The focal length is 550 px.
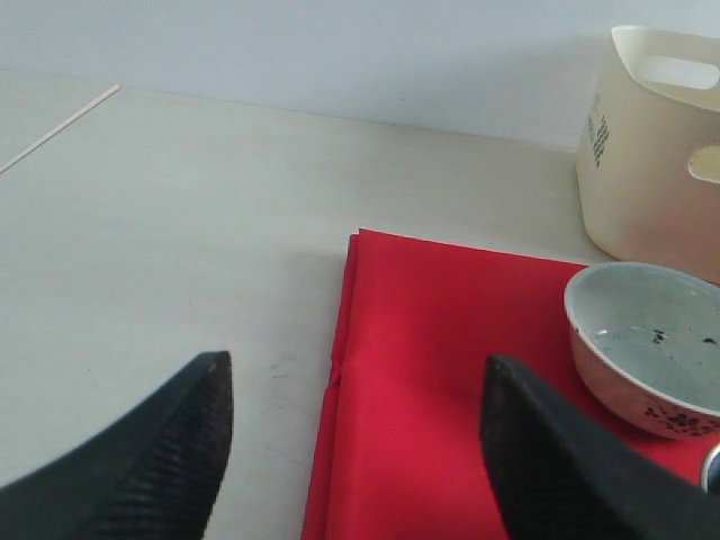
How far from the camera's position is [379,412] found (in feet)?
1.00

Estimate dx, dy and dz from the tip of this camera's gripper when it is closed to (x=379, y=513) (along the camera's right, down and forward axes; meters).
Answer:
(0.008, 0.093, 0.139)

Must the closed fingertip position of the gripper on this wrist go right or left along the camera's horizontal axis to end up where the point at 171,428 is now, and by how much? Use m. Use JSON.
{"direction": "left", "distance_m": 0.030}

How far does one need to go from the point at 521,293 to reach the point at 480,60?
0.32 meters

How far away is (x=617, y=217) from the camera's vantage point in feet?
1.48

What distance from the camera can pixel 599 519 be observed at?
6.9 cm

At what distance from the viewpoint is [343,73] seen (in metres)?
0.64

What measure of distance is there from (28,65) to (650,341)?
739mm

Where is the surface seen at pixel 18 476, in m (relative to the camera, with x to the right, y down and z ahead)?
(-0.167, 0.114, 0.275)

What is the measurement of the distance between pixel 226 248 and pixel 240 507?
216 mm

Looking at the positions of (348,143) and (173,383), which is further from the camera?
(348,143)

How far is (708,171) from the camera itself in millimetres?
580

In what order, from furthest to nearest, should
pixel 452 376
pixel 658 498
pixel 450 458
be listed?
pixel 452 376 → pixel 450 458 → pixel 658 498

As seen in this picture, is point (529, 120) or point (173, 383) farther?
point (529, 120)

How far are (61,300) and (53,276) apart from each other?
0.03 metres

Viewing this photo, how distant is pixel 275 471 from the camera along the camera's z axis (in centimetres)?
28.9

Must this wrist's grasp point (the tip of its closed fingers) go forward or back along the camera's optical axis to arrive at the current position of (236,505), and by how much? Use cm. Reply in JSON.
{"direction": "forward", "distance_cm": 15.3}

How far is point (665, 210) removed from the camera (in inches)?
16.58

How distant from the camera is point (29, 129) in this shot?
0.57 metres

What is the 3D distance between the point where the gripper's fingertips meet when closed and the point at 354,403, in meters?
0.19

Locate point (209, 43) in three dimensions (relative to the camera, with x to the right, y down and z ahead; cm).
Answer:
(-17.1, -23.3, 64.4)

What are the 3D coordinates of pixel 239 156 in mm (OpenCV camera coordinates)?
(-122, -90, 567)

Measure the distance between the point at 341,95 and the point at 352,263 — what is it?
308mm

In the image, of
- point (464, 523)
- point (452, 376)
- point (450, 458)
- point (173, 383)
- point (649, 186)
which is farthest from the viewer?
point (649, 186)

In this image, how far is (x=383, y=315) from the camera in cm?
36.3

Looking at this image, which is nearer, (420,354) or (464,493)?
(464,493)

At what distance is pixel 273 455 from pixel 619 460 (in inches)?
9.74
